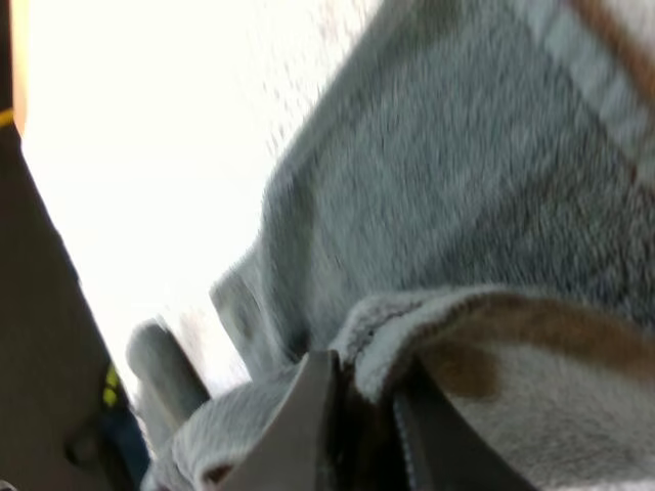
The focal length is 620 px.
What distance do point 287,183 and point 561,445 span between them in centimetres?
15.1

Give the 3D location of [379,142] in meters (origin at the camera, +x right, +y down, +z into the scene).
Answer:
(0.015, -0.038, 0.213)

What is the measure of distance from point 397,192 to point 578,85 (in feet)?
0.24

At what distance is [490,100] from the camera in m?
0.17

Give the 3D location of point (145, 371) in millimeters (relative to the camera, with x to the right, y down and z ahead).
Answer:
(-153, 95, 509)

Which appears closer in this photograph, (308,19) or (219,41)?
(308,19)

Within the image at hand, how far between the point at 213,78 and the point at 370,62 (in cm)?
12.3

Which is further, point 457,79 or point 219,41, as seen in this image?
point 219,41

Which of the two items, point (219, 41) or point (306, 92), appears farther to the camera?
point (219, 41)

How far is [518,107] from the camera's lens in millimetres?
167

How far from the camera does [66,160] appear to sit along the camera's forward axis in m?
0.61

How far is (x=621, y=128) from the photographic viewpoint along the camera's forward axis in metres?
0.15

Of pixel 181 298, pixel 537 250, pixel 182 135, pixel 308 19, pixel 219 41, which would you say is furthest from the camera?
pixel 181 298

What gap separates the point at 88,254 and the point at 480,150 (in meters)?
0.56

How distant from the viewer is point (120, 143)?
458 mm

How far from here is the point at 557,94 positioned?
6.22 inches

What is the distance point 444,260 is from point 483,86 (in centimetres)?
5.7

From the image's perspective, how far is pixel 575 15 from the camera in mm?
146

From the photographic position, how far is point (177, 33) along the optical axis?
12.71 inches

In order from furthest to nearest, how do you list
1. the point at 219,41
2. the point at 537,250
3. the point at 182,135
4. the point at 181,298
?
1. the point at 181,298
2. the point at 182,135
3. the point at 219,41
4. the point at 537,250

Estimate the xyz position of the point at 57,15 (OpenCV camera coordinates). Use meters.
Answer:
(-0.220, -0.190, 0.498)

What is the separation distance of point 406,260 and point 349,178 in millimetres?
38

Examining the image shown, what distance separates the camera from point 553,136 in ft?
0.53
